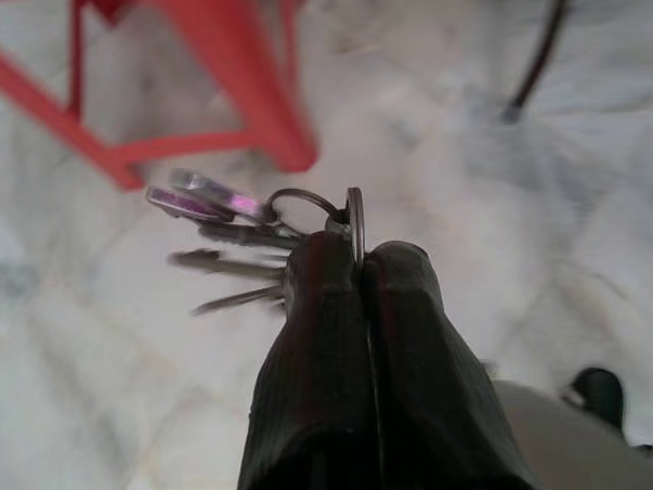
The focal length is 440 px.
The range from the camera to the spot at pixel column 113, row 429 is 68.8 cm.
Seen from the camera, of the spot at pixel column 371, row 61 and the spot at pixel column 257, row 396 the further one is the spot at pixel column 371, row 61.
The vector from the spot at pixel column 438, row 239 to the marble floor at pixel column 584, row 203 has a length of 22.6 cm.
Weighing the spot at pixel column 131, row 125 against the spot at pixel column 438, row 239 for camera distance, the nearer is the spot at pixel column 438, row 239.
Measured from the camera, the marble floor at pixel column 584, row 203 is 66.2 cm away.
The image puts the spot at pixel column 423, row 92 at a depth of 73.1 cm.
